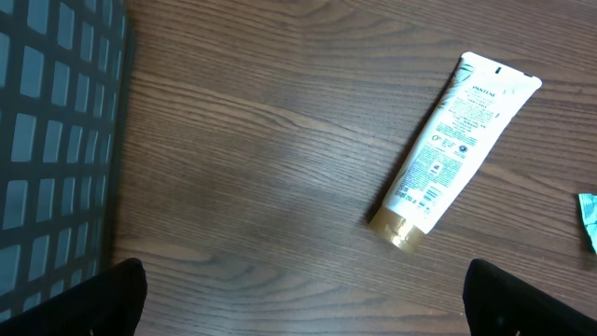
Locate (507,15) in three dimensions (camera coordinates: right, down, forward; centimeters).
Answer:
(22.4, -16.5, 32.2)

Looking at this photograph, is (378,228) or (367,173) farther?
(367,173)

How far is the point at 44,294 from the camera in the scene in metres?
0.20

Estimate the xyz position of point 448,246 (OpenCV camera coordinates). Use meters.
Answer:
(0.156, 0.082, 0.317)

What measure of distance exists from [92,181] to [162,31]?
167mm

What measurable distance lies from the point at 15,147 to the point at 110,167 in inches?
4.63

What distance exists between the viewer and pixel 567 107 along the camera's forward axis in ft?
1.06

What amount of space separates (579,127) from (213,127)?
15.40 inches

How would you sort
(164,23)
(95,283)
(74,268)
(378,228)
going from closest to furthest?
(95,283) < (74,268) < (378,228) < (164,23)

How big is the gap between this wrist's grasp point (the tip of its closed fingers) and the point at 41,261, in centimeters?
18.9

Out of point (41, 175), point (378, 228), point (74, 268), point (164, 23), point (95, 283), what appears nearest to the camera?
point (95, 283)

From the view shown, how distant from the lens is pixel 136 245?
0.31 metres

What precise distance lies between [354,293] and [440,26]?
29.5 centimetres

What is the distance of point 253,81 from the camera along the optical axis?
31.1 cm

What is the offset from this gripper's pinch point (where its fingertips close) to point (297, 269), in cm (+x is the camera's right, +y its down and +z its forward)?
(-0.2, 6.9, 21.6)

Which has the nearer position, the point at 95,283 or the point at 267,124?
the point at 95,283

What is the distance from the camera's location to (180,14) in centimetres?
30.8

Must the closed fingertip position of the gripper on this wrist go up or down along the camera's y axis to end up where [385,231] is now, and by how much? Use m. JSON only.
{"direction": "down", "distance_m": 0.023}

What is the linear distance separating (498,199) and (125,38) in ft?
1.33

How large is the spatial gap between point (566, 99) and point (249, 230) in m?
0.37

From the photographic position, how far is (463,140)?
0.28 meters

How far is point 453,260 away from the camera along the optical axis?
1.041 ft

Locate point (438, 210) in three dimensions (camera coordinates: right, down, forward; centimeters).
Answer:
(12.6, 3.7, 27.4)

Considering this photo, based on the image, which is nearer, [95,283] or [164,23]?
[95,283]

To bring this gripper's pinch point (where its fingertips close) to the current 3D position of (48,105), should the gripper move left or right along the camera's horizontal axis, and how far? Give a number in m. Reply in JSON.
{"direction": "left", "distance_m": 0.151}

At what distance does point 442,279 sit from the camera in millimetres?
317

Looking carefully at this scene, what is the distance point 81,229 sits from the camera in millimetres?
235
